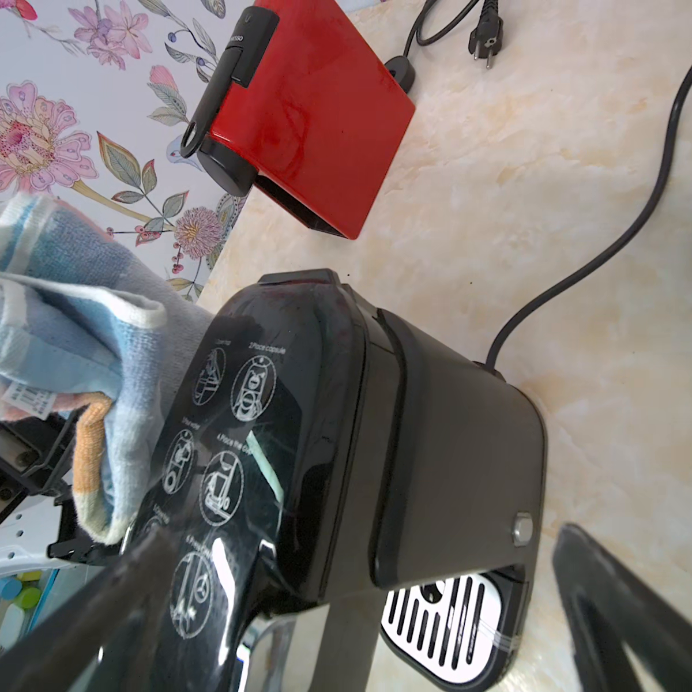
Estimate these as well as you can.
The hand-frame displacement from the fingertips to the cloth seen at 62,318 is 11.6 cm left, 2.6 cm up and 7.1 cm forward.
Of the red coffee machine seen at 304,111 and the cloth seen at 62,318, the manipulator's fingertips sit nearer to the cloth.
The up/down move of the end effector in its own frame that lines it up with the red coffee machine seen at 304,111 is 9.9 cm up.
